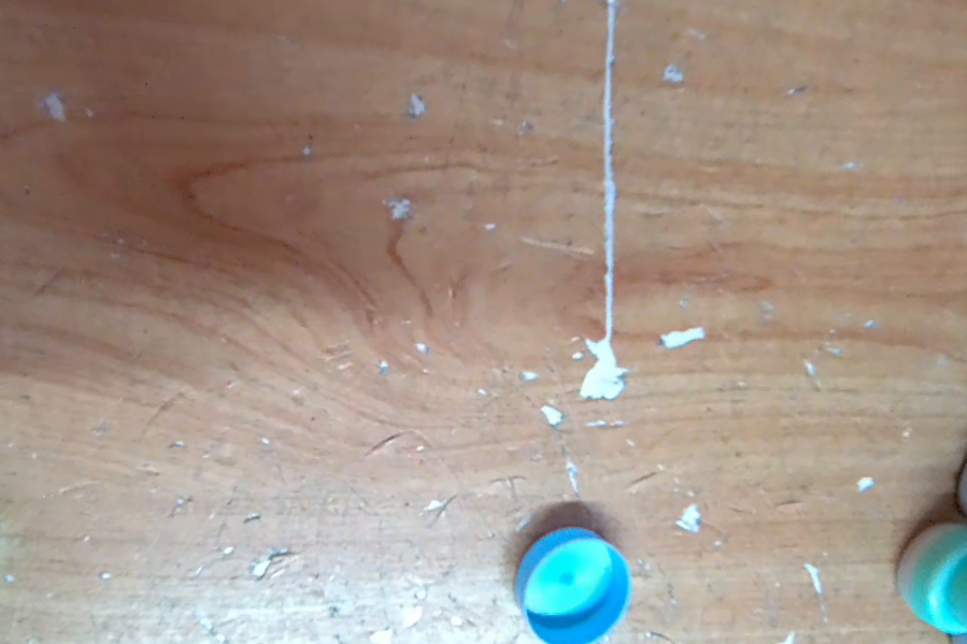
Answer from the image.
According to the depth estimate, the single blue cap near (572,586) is 173 mm from the camera.
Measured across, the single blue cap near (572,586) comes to 27 mm.
